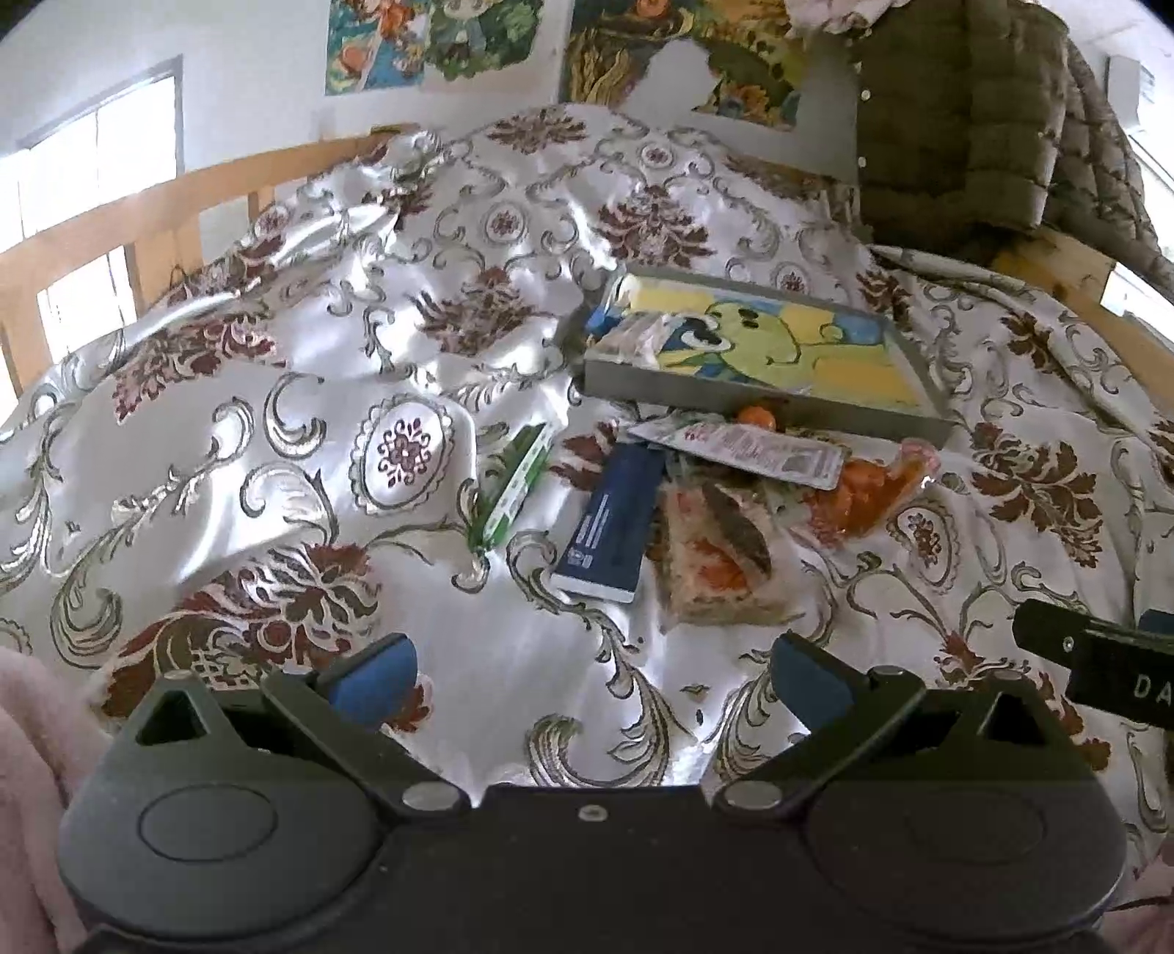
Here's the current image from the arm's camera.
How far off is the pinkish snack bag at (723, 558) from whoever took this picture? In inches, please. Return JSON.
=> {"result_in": 12.1}
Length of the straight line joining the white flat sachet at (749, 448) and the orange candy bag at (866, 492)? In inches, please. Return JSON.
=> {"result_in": 3.7}
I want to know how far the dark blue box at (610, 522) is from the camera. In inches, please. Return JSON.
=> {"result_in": 13.0}
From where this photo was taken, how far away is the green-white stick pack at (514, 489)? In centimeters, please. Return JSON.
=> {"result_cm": 32.5}
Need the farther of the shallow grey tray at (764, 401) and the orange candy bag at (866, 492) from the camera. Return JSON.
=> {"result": "shallow grey tray"}
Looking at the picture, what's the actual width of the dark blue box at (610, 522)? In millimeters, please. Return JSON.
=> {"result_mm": 42}
